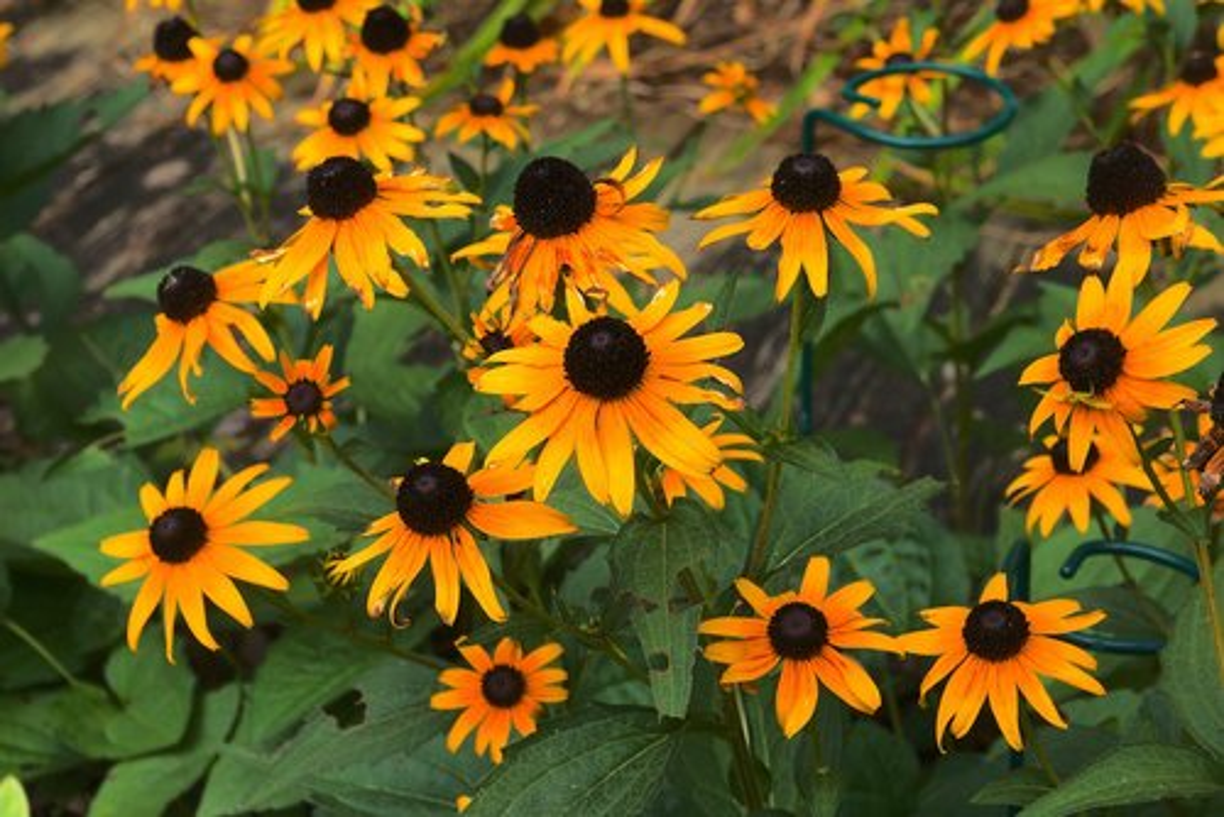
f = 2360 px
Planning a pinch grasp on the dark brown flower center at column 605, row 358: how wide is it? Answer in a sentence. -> The dark brown flower center at column 605, row 358 is approximately 2.4 cm in width.
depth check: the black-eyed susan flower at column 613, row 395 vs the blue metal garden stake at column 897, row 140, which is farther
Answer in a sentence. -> Out of the black-eyed susan flower at column 613, row 395 and the blue metal garden stake at column 897, row 140, the one further from the camera is the blue metal garden stake.
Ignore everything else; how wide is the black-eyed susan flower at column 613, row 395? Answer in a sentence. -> The black-eyed susan flower at column 613, row 395 is approximately 7.8 cm in width.
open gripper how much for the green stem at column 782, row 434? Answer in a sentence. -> The width across the green stem at column 782, row 434 works out to 0.3 cm.
